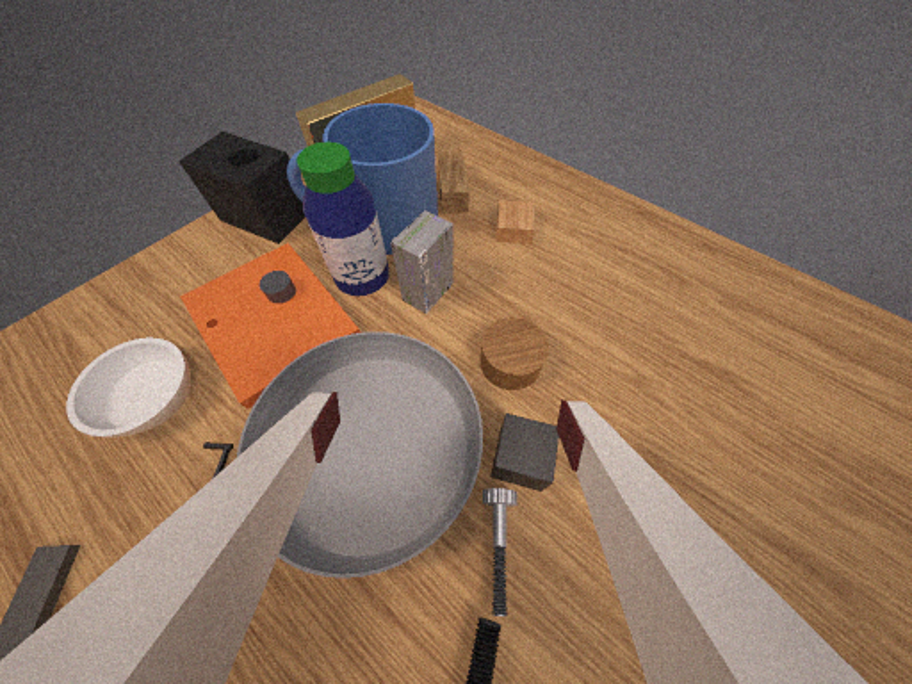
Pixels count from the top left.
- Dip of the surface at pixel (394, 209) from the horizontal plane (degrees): 90
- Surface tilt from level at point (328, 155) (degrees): 0
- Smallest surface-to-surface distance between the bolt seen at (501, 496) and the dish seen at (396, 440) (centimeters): 0.9
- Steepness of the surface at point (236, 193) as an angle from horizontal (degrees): 89
